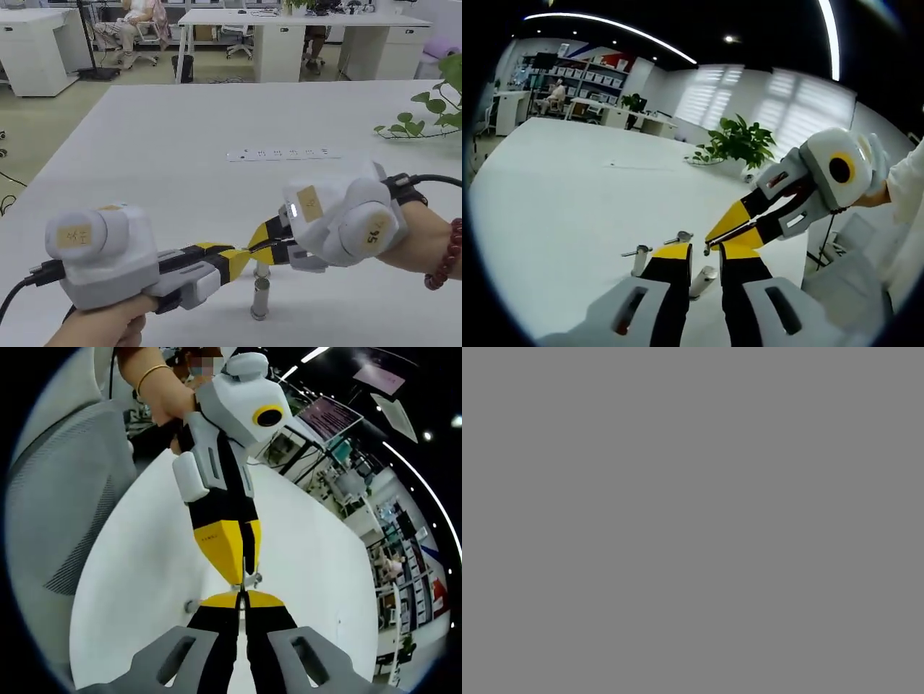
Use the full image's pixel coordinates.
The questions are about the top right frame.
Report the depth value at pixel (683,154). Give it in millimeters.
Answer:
932
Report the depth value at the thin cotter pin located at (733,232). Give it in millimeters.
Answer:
132
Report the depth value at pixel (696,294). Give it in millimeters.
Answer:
159
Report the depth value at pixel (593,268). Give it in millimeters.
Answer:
133
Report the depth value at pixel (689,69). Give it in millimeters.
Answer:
4000
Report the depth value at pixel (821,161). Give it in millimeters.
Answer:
103
